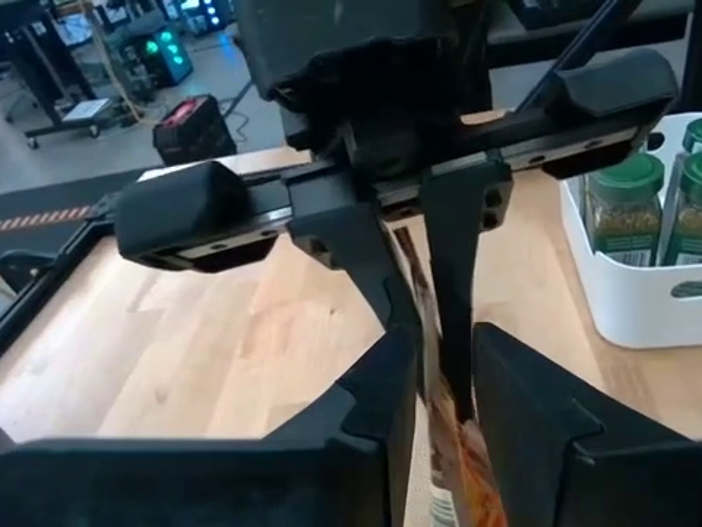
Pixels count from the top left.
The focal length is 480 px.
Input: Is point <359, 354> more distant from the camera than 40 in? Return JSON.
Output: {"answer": false}
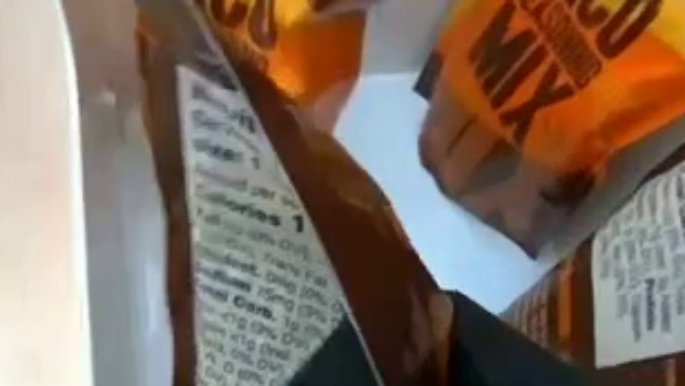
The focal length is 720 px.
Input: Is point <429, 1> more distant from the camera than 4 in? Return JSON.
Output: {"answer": true}
